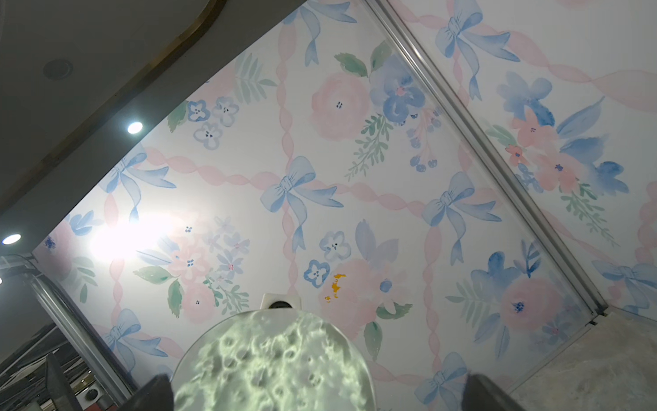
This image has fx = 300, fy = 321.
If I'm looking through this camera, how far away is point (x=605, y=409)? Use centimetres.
Somewhere near 50.6 centimetres.

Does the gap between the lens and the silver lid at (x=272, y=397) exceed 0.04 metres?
Yes.

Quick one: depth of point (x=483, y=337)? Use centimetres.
Point (x=483, y=337) sits about 72.4 centimetres away.

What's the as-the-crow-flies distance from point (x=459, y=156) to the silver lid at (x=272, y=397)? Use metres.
roughly 0.728 metres

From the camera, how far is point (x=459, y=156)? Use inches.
Its depth is about 28.6 inches.

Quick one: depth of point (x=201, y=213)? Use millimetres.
Close to 676 millimetres.

